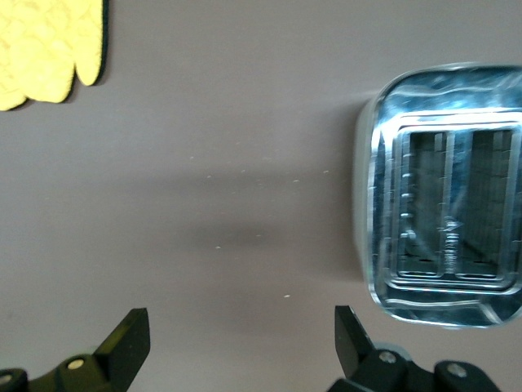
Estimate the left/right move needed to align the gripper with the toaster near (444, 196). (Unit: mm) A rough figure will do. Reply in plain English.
182 mm right, roughly.
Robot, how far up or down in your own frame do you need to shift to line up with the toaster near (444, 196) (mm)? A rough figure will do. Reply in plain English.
Target offset 45 mm up.
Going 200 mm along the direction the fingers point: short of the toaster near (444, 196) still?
no
